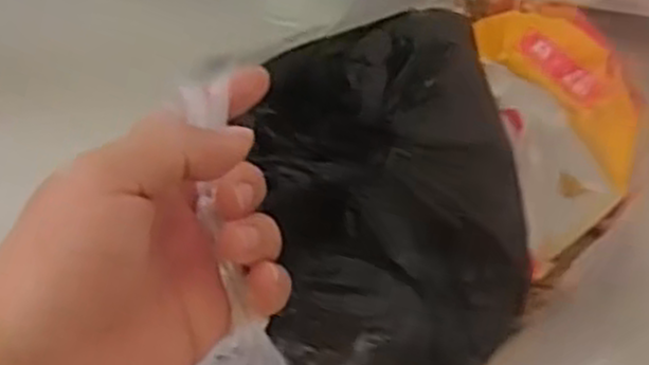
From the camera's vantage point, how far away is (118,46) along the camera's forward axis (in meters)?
1.250

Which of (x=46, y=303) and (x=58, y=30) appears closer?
(x=46, y=303)

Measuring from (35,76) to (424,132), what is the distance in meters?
0.850

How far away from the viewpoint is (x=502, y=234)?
46.7cm

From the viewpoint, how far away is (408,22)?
0.483m

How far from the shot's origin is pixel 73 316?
24.3 centimetres

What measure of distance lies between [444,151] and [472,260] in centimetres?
6.2

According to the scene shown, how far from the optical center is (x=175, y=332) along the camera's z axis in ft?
0.921

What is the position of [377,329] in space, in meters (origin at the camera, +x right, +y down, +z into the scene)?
(0.026, 0.073, 0.410)

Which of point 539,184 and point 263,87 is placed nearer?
point 263,87

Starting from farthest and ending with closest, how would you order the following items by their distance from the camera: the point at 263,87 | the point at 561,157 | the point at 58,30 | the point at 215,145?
the point at 58,30, the point at 561,157, the point at 263,87, the point at 215,145

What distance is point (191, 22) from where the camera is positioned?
131.1cm

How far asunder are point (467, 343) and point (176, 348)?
21.1 centimetres

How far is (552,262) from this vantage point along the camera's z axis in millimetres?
557

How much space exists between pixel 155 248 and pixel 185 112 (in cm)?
5.4

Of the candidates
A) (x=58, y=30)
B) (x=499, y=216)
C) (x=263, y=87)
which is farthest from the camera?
(x=58, y=30)

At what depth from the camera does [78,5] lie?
1.199 meters

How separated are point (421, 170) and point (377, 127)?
3.5 centimetres

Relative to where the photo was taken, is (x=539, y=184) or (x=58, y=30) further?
(x=58, y=30)

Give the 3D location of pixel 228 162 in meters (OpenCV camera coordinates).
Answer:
(-0.032, -0.007, 0.275)

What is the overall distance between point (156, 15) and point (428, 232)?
3.044ft

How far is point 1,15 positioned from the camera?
3.630 ft

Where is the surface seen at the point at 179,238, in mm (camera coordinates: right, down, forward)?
(-52, 20, 299)
